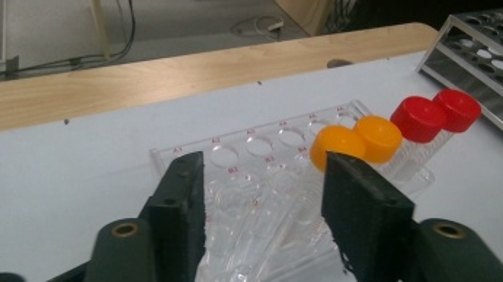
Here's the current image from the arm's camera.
**Question:** From this photo, how wide is the red cap at (419, 118)? (in cm)
**Answer:** ~2.0cm.

